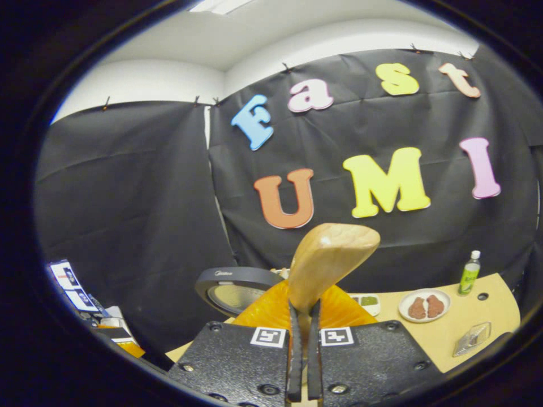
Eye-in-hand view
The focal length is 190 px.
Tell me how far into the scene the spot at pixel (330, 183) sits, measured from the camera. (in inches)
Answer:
Around 30.9 inches
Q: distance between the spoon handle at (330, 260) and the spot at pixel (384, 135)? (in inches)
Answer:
Around 32.1 inches
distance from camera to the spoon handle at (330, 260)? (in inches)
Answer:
Around 3.0 inches
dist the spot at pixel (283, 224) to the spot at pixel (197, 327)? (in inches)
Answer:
Around 39.7 inches
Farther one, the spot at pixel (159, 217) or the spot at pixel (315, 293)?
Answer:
The spot at pixel (159, 217)
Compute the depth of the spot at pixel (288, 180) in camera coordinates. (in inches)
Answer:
Around 34.3 inches
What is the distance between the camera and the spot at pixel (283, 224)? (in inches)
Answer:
Around 35.2 inches
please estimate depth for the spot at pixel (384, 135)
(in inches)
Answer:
Around 24.8 inches
